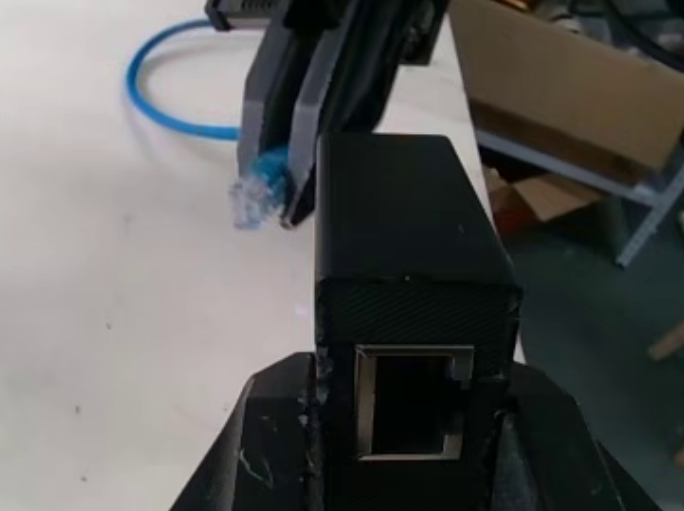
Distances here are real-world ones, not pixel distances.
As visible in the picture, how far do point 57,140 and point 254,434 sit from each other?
29.0 centimetres

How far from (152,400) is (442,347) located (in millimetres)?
181

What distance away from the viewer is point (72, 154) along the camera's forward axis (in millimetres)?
326

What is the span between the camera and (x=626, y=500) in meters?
0.07

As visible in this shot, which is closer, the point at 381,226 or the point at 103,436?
the point at 381,226

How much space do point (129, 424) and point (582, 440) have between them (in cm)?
18.3

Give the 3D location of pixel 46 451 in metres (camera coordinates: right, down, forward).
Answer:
(-0.088, 0.058, 0.214)

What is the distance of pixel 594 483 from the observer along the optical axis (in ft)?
0.23

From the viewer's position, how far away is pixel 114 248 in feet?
0.95

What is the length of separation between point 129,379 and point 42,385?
0.03 meters

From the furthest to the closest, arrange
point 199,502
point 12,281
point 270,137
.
point 12,281 → point 270,137 → point 199,502

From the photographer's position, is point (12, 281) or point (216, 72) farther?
point (216, 72)

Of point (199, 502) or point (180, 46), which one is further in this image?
point (180, 46)

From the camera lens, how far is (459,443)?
0.259 feet

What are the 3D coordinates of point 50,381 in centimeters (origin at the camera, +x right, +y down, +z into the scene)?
(-9.4, 4.0, 23.3)

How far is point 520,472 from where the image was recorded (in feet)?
0.23

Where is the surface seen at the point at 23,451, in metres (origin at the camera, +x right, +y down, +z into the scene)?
(-0.094, 0.058, 0.212)

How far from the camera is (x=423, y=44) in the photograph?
0.25 metres

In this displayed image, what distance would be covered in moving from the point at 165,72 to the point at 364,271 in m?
0.36

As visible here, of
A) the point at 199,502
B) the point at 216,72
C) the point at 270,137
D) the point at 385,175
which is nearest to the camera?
the point at 199,502

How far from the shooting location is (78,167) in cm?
32.1

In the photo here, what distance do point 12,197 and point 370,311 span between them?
0.841 ft

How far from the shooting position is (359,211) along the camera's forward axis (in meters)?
0.09
